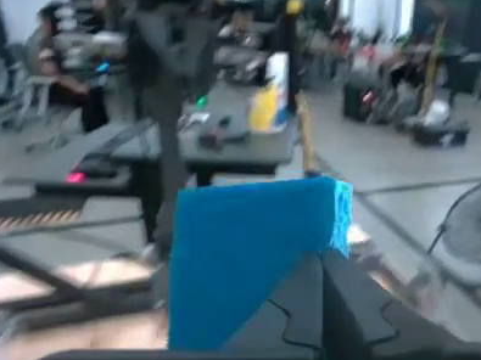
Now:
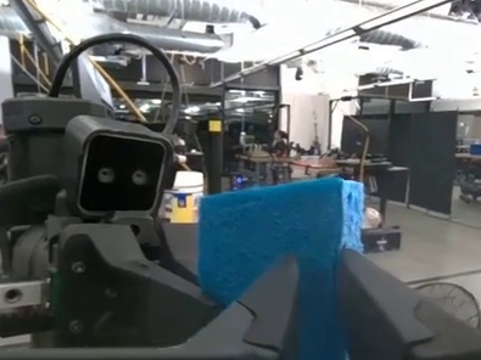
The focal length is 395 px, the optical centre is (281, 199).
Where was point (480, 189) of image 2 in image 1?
out of view
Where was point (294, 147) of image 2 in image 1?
[356, 35]
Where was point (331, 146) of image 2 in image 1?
[398, 33]
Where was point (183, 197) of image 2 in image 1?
[267, 82]
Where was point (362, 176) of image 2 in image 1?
[431, 67]
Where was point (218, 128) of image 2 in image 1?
[295, 9]
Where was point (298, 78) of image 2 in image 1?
out of view
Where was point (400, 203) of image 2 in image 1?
[470, 96]
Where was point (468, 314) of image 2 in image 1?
out of view
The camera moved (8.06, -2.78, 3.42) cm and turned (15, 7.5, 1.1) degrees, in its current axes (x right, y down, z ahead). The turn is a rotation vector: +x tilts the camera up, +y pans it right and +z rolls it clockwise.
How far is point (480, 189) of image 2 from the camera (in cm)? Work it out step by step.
Match in image 1: out of view, so can't triangulate
Estimated depth ~ 571.1 cm
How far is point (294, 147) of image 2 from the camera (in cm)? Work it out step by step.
Match in image 1: (356, 35)
Lens distortion: small
Without the rotation = (356, 35) rotated by (-15, -7.5, -1.1) degrees = (298, 147)
Parallax in x = 298 - 294 = 4 px, too small to triangulate
Estimated depth ~ 572.1 cm
